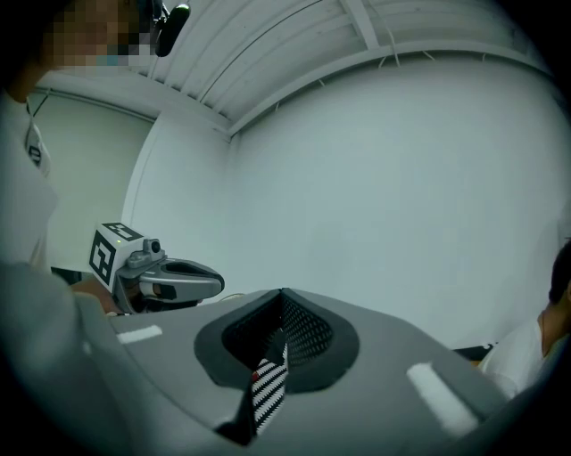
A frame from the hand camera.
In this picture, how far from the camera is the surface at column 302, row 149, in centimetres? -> Maybe 118.9 centimetres.
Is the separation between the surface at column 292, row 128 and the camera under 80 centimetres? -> No.
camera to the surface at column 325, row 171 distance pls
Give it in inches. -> 40.3 inches, roughly.
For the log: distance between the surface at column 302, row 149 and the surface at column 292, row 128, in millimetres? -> About 386 millimetres, straight-line.
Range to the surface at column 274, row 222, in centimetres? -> Estimated at 123.1 centimetres.
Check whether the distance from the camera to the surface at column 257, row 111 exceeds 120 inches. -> No.
